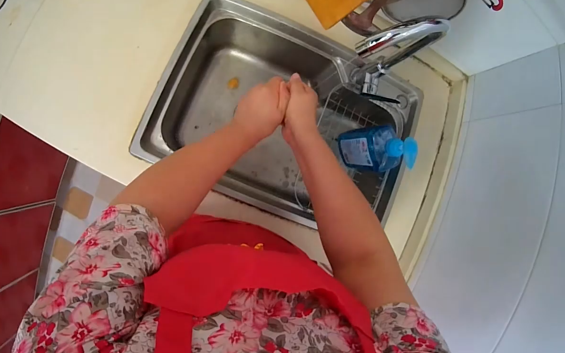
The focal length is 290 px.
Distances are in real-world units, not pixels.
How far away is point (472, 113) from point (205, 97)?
74.3cm

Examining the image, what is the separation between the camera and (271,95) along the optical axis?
0.428 m

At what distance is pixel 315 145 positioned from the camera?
0.424m

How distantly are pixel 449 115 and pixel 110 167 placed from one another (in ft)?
2.865

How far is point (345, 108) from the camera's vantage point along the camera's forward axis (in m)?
0.753

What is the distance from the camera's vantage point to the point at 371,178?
0.760 m

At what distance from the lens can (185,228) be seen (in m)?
0.463

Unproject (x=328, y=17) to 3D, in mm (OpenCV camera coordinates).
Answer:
(75, -237, 394)

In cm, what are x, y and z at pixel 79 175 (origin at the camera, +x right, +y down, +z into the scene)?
(-94.3, 2.1, 113.5)

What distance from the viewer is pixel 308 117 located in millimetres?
432

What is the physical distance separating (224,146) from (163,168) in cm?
9.4

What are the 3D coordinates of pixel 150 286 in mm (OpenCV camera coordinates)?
(-115, 102, 231)

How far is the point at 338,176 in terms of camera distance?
0.406 meters

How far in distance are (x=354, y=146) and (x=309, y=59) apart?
0.352 meters

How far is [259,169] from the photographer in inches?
32.02

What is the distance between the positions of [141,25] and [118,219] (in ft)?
1.635

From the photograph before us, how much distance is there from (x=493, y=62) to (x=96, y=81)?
39.29 inches

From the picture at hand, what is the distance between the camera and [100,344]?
14.8 centimetres
